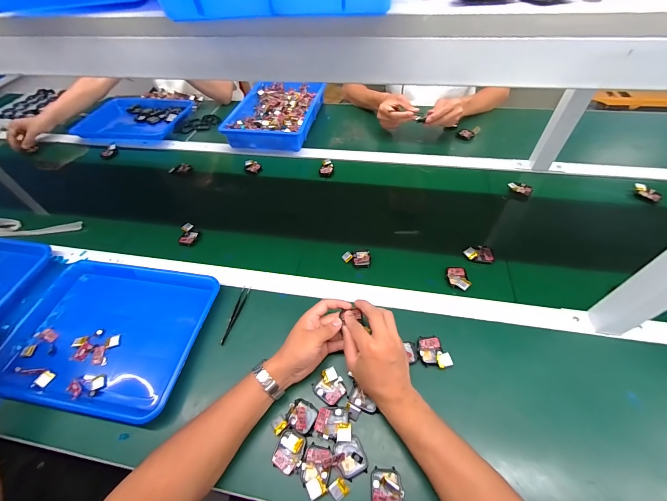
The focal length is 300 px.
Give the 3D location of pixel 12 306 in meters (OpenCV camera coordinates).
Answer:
(-0.605, 0.105, 0.560)

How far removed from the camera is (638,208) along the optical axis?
64.8 cm

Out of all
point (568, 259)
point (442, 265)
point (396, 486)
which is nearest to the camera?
point (396, 486)

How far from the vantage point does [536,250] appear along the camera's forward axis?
2.687ft

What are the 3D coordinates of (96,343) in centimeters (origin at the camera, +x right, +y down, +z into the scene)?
(-40.5, 15.9, 50.7)

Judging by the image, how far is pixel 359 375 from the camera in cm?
40.4

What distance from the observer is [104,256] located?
646 mm

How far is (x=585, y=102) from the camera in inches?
23.67

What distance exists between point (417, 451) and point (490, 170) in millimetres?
708

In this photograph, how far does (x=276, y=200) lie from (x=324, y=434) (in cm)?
58.3

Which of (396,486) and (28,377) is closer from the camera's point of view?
(396,486)

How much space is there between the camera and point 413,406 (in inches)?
15.06

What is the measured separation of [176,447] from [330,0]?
48.7cm

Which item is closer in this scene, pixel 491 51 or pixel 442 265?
pixel 491 51

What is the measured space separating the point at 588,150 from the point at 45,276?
1.713 metres

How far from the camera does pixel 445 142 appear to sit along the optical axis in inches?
34.35

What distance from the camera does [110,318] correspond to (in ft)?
1.770

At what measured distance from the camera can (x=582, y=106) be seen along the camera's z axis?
1.992 ft

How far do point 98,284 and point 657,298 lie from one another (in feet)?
2.958

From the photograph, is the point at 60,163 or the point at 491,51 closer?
the point at 491,51

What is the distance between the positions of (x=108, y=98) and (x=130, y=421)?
1.113m

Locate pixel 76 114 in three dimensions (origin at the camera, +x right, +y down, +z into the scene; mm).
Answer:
(-850, -450, 981)

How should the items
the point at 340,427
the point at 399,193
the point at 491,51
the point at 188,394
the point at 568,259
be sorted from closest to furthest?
the point at 491,51 < the point at 340,427 < the point at 188,394 < the point at 568,259 < the point at 399,193
